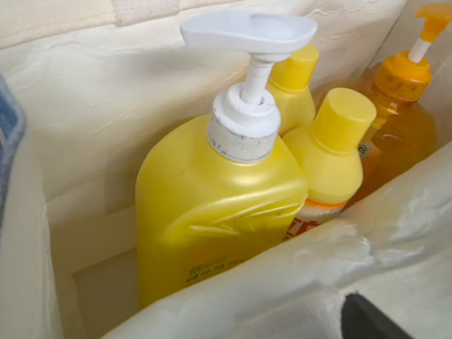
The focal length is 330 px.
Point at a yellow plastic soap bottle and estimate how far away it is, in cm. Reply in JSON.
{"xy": [220, 186], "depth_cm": 16.4}
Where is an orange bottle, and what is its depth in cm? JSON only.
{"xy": [398, 141], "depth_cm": 25.5}
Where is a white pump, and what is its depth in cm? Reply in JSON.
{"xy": [269, 36], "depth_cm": 12.6}
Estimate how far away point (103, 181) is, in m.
0.231
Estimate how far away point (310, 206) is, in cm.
20.0
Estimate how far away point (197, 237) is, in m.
0.171
